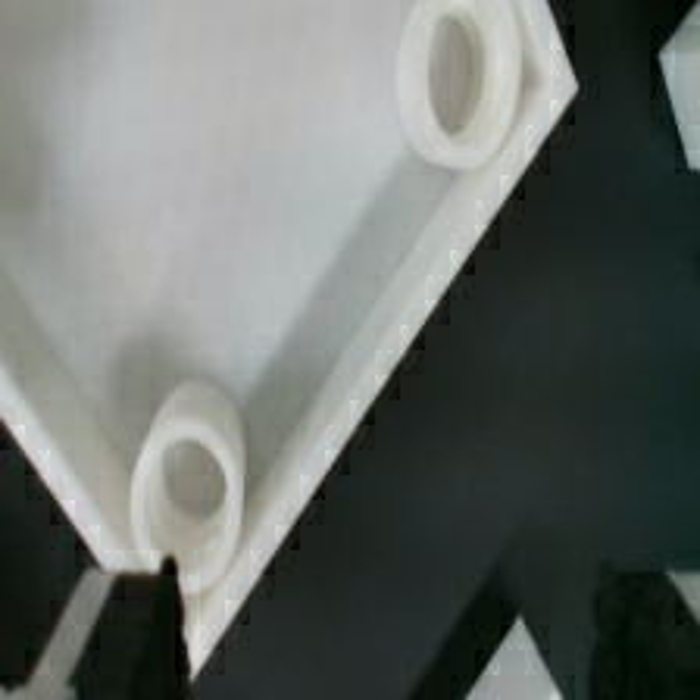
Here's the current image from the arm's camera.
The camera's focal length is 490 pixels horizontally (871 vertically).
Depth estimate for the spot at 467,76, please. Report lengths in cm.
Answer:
About 17.3 cm.
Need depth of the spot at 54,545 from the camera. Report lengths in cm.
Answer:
About 17.4 cm.
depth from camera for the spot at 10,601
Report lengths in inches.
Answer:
About 6.8 in.
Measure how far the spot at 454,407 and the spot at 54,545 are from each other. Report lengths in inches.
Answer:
About 5.8 in.
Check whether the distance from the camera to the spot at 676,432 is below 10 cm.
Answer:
No.
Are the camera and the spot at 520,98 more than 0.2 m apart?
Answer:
No.
